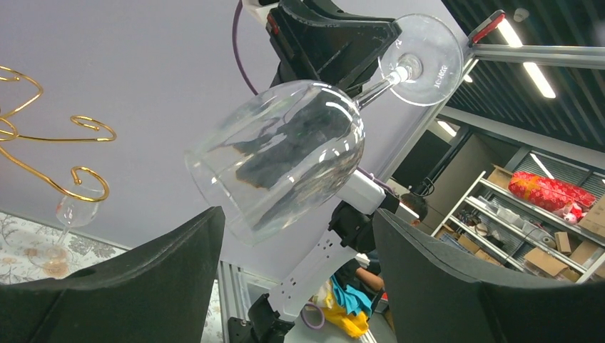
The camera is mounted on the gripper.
the spot at column 240, row 325 distance from lens: 69.7 cm.
the spot at column 357, row 270 distance from lens: 115.6 cm.
the spot at column 538, row 143 distance from lens: 415.1 cm.
the spot at column 458, row 227 distance from lens: 424.2 cm.
the spot at column 537, row 20 distance from lens: 240.5 cm.
the spot at column 65, row 42 distance from lens: 59.6 cm.
est. distance the spot at column 65, row 42 to the spot at column 458, row 227: 459.5 cm.
the spot at column 33, row 21 z distance from camera: 56.9 cm.
